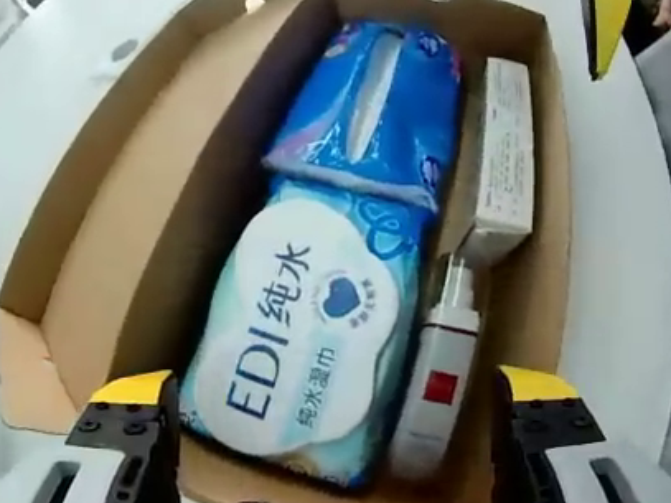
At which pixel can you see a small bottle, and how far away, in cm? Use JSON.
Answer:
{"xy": [439, 378], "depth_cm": 15.5}

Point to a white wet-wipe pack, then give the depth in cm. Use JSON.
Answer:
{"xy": [307, 329], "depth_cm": 13.5}

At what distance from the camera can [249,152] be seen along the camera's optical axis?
166 millimetres

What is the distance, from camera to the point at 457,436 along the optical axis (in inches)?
5.92

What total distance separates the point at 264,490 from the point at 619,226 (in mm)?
282

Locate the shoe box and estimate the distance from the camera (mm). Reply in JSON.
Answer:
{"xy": [101, 221], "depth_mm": 182}

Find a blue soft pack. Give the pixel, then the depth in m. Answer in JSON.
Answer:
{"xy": [373, 106], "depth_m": 0.174}

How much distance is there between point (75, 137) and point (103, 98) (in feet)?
0.13

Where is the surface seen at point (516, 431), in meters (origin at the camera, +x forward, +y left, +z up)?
(0.071, -0.045, -0.046)

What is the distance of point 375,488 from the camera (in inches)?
5.44

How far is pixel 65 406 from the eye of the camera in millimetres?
107

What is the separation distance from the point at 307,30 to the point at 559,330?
0.21m

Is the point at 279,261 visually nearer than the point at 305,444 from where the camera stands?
No

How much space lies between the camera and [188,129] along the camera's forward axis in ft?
0.52

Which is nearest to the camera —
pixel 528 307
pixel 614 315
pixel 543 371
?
pixel 543 371

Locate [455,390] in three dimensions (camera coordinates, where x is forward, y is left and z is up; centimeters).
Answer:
(15.3, -5.8, -6.8)

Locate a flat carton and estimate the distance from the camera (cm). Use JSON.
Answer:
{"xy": [502, 155], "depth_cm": 15.3}

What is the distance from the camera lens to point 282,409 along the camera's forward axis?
0.13 meters

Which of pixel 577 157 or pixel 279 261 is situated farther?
pixel 577 157

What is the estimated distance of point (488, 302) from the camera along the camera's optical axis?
175 mm

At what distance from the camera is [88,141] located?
204 millimetres

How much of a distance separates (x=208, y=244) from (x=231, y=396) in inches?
2.68
